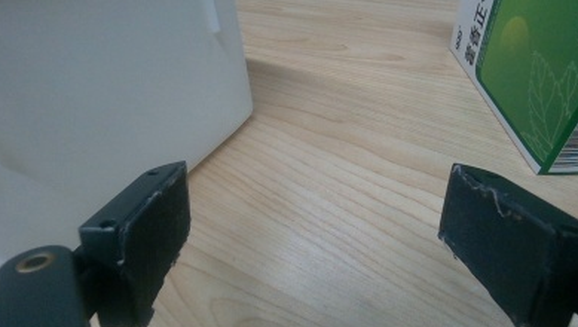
what's the real distance the spot at pixel <159, 189> to the spot at pixel <387, 219>
Round it.
Answer:
My estimate is 0.11 m.
What's the camera depth reading for the spot at pixel <67, 97>? Round it.
Answer:
0.11 m, roughly.
Tell me which of the spot at pixel <159, 189> and the spot at pixel <329, 155> sits nearer to the lens.
Answer:
That would be the spot at pixel <159, 189>.
Estimate how far from the lens the spot at pixel <574, 211> is. Round it.
Answer:
About 0.14 m.
Find the depth of the spot at pixel <387, 219>. Round it.
Answer:
I'd say 0.15 m.
Pick the nearer of the spot at pixel <195, 290> and the spot at pixel <132, 193>.
Answer:
That's the spot at pixel <132, 193>.
Distance from the spot at pixel <574, 211> to the spot at pixel <67, 97>? Round it.
Answer:
~0.21 m
